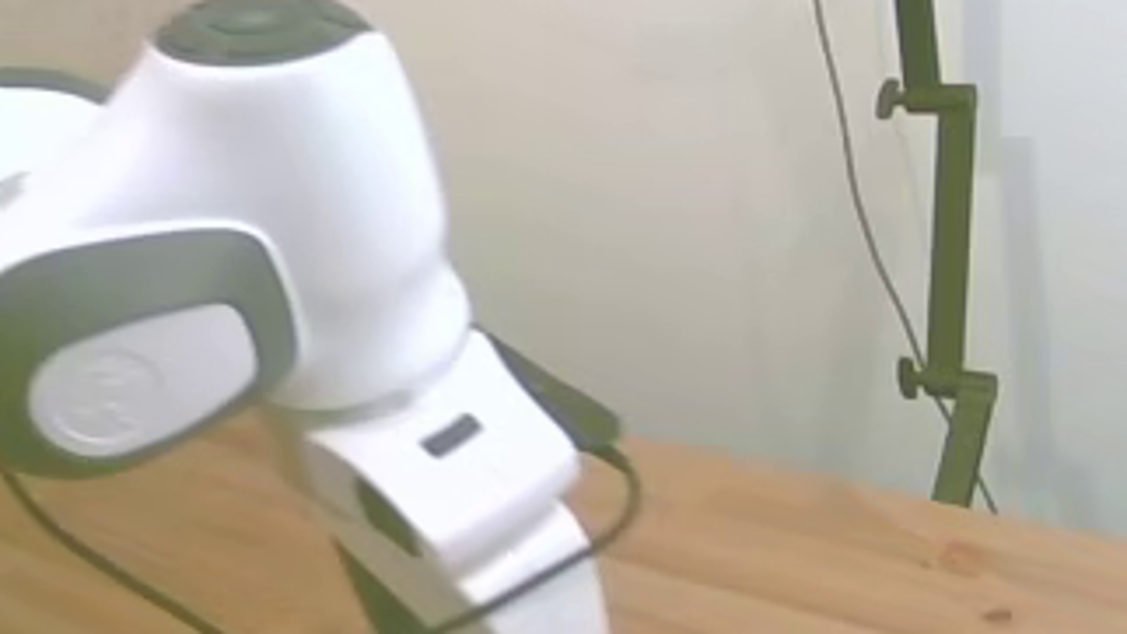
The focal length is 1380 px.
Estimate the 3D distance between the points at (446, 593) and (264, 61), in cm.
21.6
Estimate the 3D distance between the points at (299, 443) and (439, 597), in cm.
8.5
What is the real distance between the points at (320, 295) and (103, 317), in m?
0.075
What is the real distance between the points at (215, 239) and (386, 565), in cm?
19.6
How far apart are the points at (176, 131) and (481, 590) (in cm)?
18.2
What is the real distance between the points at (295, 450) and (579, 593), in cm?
11.1
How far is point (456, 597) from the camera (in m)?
0.499
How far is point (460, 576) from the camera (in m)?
0.461
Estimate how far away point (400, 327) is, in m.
0.466
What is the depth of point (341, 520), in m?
0.578
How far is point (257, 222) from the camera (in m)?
0.430
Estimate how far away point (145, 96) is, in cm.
43.0
